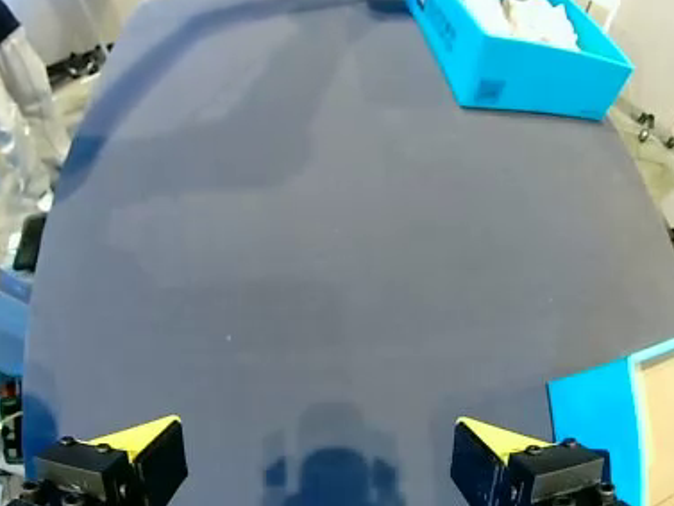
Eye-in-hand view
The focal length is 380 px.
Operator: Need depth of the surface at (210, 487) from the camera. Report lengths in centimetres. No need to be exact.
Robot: 31 cm.
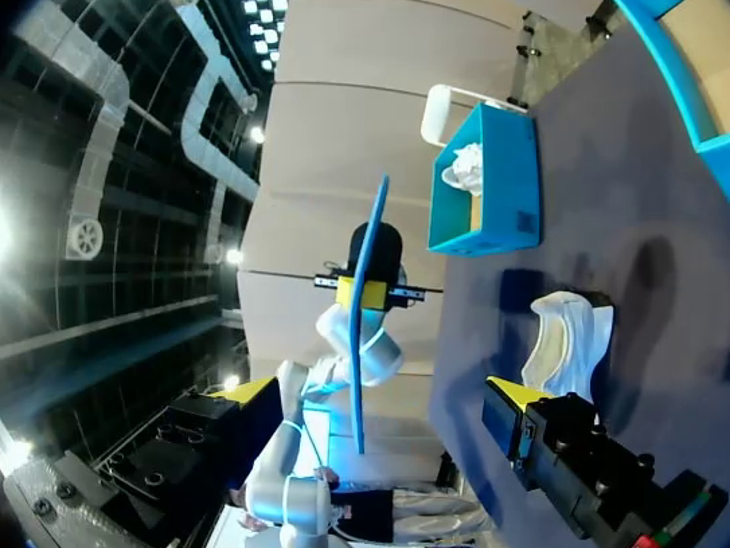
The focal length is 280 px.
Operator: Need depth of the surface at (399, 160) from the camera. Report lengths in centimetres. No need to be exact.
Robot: 190 cm.
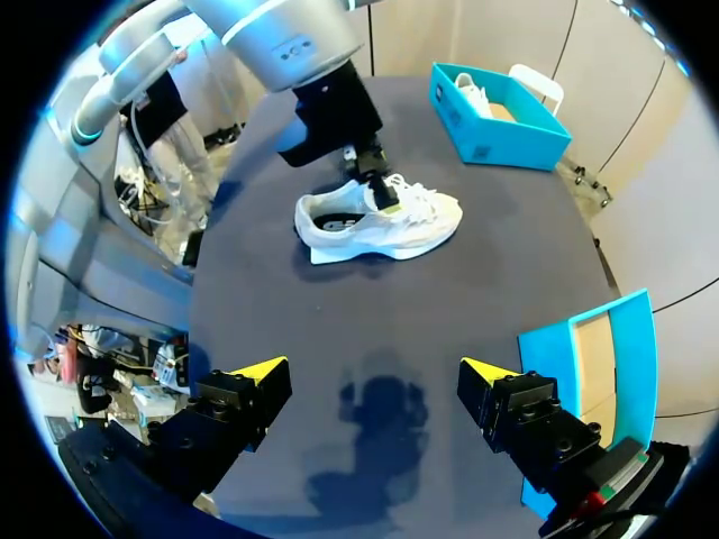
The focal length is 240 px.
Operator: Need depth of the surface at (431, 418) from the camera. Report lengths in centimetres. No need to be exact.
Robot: 32 cm.
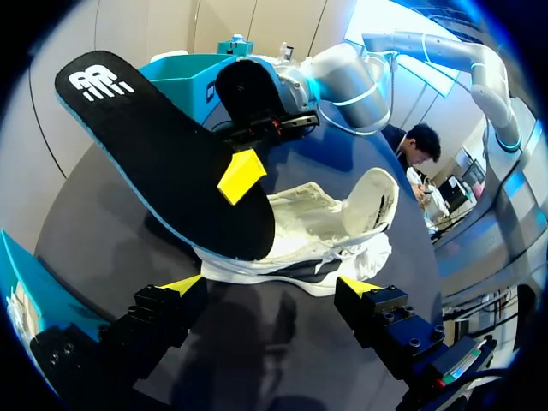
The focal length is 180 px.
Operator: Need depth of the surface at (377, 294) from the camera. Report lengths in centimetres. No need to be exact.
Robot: 6 cm.
